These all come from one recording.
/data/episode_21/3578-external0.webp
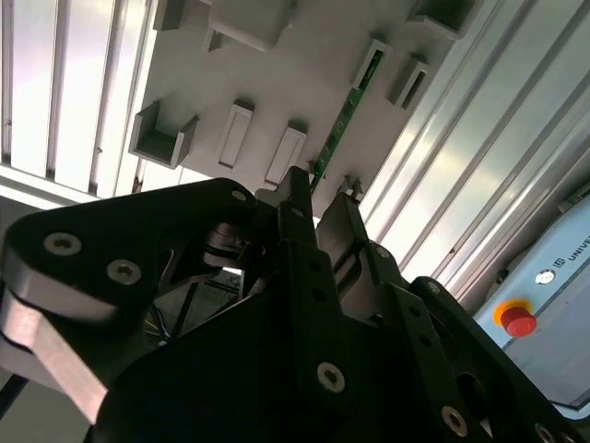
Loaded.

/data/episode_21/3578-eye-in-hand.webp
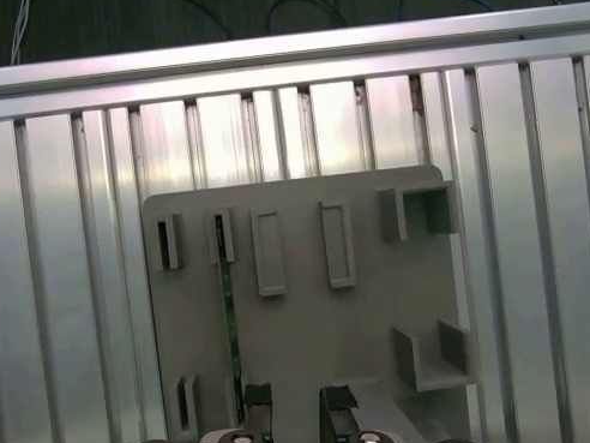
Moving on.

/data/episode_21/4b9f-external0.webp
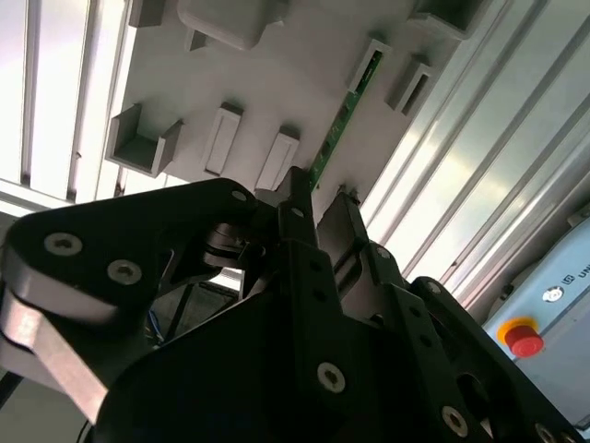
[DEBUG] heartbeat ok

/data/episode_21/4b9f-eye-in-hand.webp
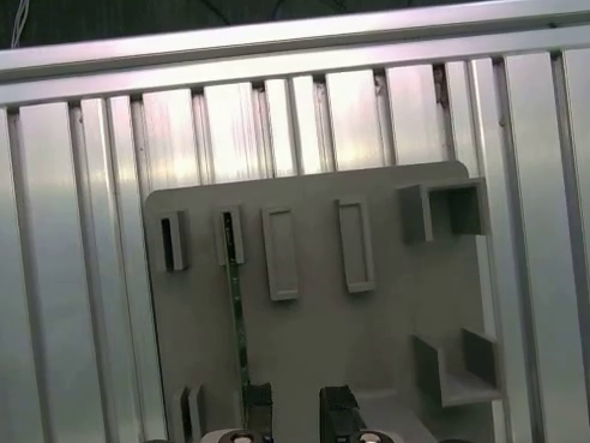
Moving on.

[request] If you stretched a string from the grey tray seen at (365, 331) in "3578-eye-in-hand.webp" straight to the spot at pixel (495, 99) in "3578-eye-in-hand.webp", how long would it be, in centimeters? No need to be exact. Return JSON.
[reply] {"estimate_cm": 19}
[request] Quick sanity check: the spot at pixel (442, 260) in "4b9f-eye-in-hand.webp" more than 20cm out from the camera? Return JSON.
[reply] {"estimate": true}
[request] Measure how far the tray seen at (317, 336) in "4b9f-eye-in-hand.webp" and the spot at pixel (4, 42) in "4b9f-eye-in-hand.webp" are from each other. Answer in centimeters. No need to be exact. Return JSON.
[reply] {"estimate_cm": 118}
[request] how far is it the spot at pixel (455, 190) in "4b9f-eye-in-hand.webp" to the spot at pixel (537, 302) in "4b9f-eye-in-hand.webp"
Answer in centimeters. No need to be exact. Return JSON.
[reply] {"estimate_cm": 10}
